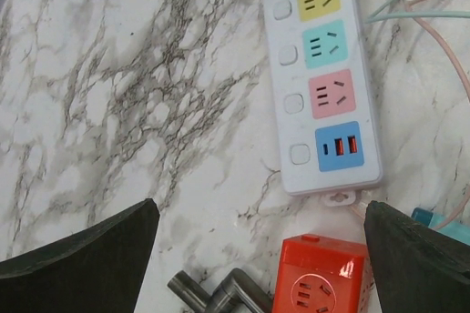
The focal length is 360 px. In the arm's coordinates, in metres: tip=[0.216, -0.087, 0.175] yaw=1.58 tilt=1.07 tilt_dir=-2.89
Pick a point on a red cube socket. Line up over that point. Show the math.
Red cube socket: pixel (324, 276)
Going straight down, the gripper lands at: (348, 214)
Offset right in the image ≈ -0.004 m
Offset up in the image ≈ -0.042 m
Image right, in the arm's axes = (cos(yaw), sin(yaw)) = (cos(1.58), sin(1.58)) = (-0.009, 1.000)
Image up, in the arm's axes = (-sin(yaw), cos(yaw)) = (-1.000, -0.009)
Move = offset right × image right + offset up × image up = -0.004 × (-0.009, 1.000) + (-0.042) × (-1.000, -0.009) = (0.042, -0.004) m
Goal = tip + move = (0.216, -0.087) + (0.042, -0.004) = (0.258, -0.091) m
Distance to move = √(0.042² + (-0.004)²) = 0.042 m
Lined up already (within 0.02 m)? 0.042 ≥ 0.02, so no
